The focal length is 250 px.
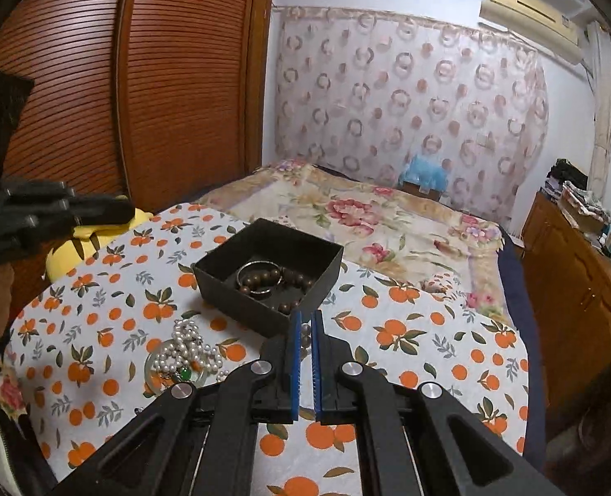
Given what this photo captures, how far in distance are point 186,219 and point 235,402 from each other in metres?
0.452

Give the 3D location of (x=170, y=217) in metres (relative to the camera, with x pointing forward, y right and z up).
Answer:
(0.457, -0.270, 0.063)

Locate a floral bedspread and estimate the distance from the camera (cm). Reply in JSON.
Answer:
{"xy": [349, 212], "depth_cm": 113.7}

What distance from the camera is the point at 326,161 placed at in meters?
2.192

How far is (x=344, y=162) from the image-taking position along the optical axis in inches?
83.79

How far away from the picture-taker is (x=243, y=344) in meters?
0.253

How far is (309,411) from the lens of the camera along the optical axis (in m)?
0.197

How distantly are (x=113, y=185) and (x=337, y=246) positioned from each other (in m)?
0.938

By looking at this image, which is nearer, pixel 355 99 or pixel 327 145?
pixel 355 99

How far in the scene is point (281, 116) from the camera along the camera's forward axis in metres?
2.145

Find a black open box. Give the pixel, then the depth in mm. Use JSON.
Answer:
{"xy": [269, 276], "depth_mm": 321}

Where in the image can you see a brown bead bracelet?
(297, 289)

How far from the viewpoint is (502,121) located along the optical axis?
4.264ft

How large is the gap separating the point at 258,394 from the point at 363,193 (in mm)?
1348

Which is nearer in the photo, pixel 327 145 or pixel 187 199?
pixel 187 199

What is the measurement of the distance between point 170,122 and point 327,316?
1.025 meters

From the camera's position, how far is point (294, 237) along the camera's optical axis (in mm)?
334

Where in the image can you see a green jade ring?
(175, 375)

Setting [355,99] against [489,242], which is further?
[355,99]

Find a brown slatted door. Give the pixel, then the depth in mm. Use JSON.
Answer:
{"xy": [121, 101], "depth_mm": 615}

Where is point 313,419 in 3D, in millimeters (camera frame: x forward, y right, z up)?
(191, 7, -154)

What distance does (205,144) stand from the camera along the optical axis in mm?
1106
